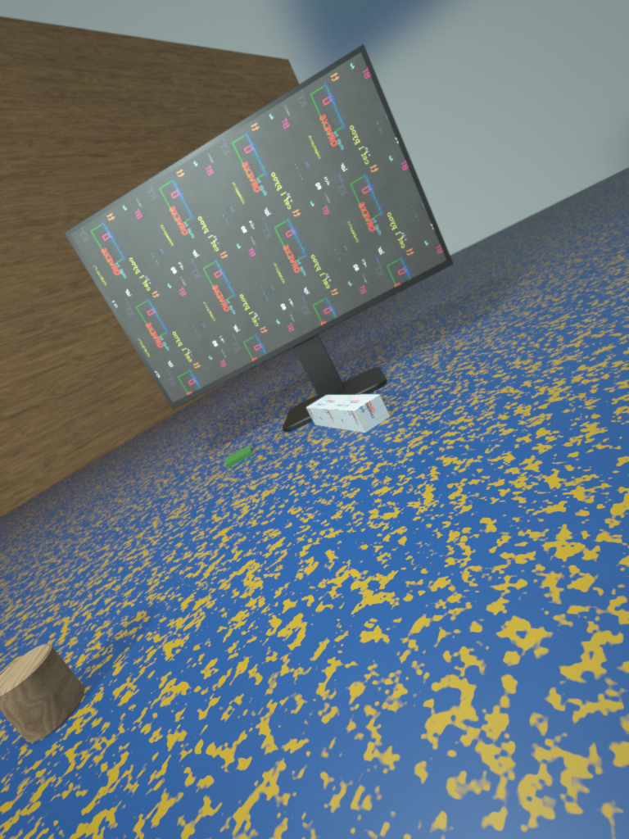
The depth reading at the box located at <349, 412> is 61 centimeters.
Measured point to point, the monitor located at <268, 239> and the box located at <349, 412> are 40 centimeters apart.
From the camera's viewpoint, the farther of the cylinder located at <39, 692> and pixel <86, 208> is pixel <86, 208>.
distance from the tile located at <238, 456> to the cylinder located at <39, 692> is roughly 50 centimeters
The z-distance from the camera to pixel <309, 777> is 20 centimeters.
